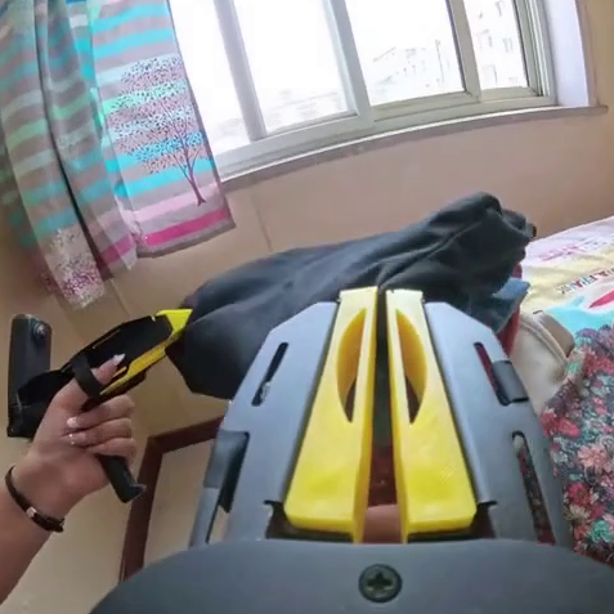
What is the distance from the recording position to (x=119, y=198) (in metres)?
0.802

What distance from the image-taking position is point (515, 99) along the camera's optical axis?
1016 millimetres

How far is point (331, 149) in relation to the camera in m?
0.934

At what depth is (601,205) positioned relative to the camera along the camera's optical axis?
3.369ft

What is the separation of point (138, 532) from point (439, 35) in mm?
1968

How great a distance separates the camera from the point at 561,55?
91.0 cm

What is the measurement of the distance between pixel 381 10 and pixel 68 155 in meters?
1.002

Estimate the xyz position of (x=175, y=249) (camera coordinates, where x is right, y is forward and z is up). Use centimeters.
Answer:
(-35.2, 93.7, 15.1)

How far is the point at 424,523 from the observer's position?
0.056 meters

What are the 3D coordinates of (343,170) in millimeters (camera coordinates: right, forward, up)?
(91, 961, 378)

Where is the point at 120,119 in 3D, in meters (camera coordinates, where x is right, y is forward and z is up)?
(-0.458, 0.744, 0.431)

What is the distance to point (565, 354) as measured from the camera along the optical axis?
0.303m

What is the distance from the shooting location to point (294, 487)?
0.215ft

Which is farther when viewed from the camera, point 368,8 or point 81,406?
point 368,8

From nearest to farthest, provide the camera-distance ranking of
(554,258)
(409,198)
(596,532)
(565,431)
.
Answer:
(596,532)
(565,431)
(554,258)
(409,198)

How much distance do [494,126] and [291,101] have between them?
64.4cm

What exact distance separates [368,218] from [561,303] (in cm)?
63.9

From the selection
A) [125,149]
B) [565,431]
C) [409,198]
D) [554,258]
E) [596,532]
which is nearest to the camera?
[596,532]

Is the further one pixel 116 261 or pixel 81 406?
pixel 116 261

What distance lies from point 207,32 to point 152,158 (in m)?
0.493

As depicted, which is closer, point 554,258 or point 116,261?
point 554,258

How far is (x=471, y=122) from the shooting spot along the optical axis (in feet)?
2.972

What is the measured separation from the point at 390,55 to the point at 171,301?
41.01 inches
